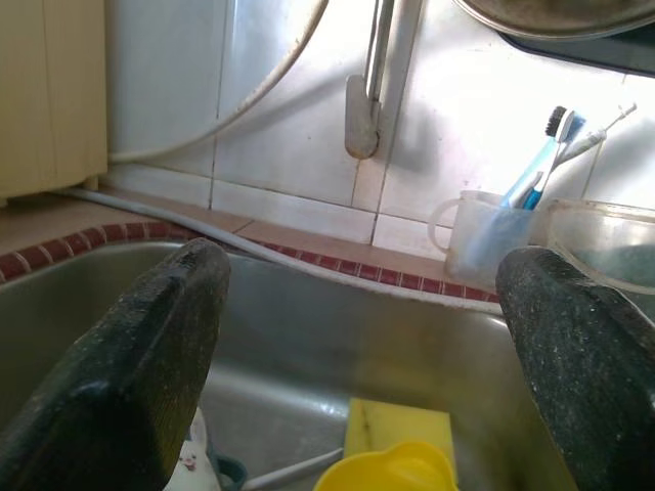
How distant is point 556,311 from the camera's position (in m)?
0.077

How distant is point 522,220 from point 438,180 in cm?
9.6

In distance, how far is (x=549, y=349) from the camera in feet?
0.257

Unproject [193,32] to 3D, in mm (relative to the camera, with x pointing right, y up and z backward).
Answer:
(-136, 213, -423)

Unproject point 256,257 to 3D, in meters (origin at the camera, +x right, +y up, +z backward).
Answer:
(-0.064, -0.016, -0.378)

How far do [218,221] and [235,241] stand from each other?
6.5cm

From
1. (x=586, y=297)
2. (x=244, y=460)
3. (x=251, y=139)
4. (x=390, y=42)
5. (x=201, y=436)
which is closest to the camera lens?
(x=586, y=297)

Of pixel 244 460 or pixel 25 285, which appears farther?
pixel 244 460

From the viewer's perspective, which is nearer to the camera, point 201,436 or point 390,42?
point 201,436

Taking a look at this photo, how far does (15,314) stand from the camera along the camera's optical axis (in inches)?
11.10

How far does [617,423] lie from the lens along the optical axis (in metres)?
0.061

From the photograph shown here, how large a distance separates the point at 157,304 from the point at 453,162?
384mm

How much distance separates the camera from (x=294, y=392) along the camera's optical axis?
0.396m

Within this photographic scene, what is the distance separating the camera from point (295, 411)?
38.7 centimetres

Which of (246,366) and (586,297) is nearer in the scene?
(586,297)

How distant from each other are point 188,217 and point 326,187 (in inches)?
5.84

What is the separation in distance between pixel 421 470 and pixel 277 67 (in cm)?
35.3

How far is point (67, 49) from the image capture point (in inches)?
14.44

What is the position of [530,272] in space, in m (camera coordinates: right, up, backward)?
(0.044, -0.007, -0.088)

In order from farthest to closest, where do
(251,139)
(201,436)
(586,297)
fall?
(251,139), (201,436), (586,297)

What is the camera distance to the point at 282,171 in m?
0.444

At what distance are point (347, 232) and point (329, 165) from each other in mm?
75

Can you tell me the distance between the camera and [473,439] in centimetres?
36.1
